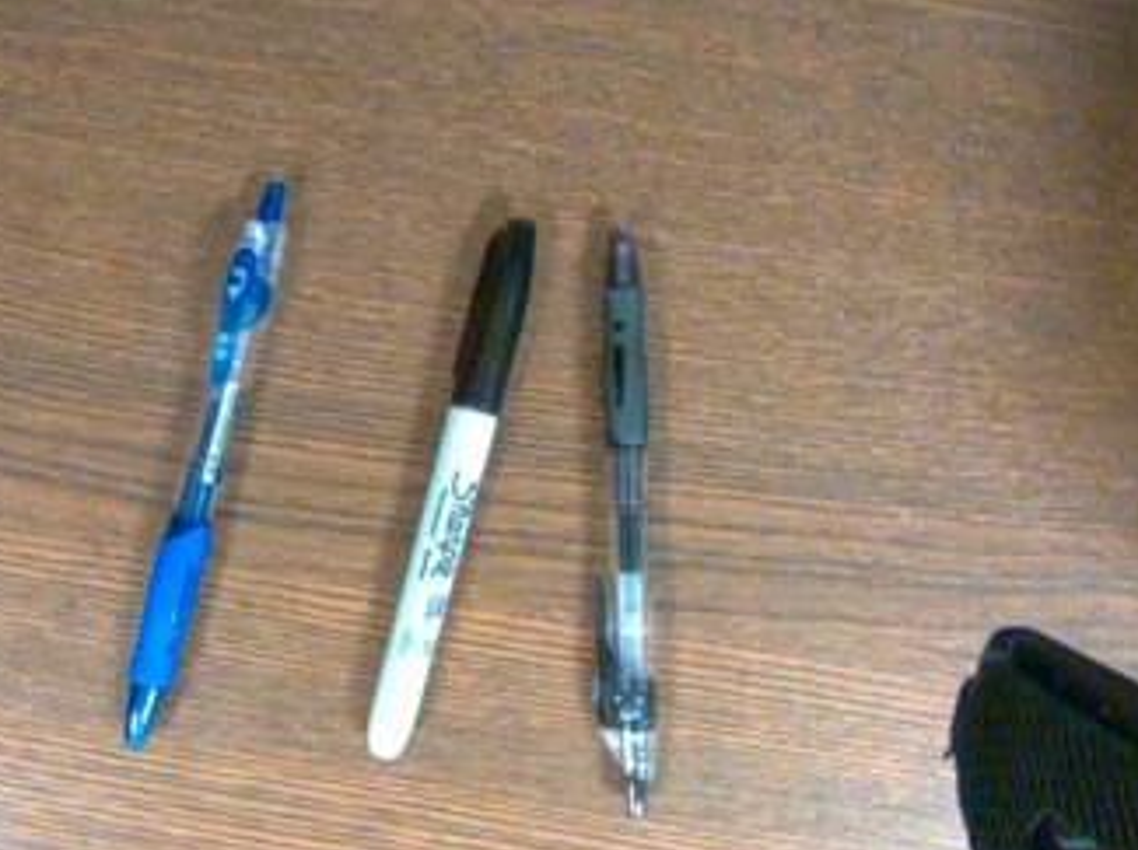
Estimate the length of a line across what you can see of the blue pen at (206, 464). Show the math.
True size ~ 14.3 cm
Edge pixels: (136, 745), (277, 181)
Size in pixels = sqrt((277 - 136)**2 + (745 - 181)**2) = 581 px
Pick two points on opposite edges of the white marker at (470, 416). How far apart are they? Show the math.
True size ~ 13.5 cm
Edge pixels: (388, 755), (518, 222)
Size in pixels = sqrt((518 - 388)**2 + (755 - 222)**2) = 549 px
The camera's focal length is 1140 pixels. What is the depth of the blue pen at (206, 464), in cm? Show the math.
Distance from the camera = focal length * true size / size in pixels = 1140 * 14.3 / 581 = 28.1 cm
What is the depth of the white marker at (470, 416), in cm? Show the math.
Distance from the camera = focal length * true size / size in pixels = 1140 * 13.5 / 549 = 28.0 cm
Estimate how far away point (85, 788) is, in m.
0.278
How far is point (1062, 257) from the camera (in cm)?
29.9
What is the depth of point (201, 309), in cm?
29.6
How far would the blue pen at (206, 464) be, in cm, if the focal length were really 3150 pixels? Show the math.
Distance from the camera = focal length * true size / size in pixels = 3150 * 14.3 / 581 = 77.5 cm
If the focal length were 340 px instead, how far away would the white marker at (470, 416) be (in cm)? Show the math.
Distance from the camera = focal length * true size / size in pixels = 340 * 13.5 / 549 = 8.4 cm
